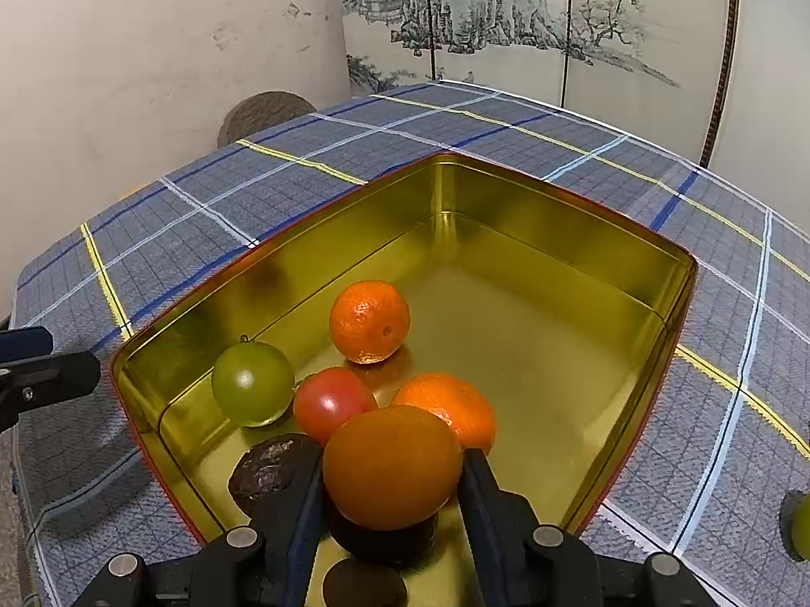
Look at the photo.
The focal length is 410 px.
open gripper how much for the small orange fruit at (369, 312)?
1.4 in

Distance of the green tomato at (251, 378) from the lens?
6.2 in

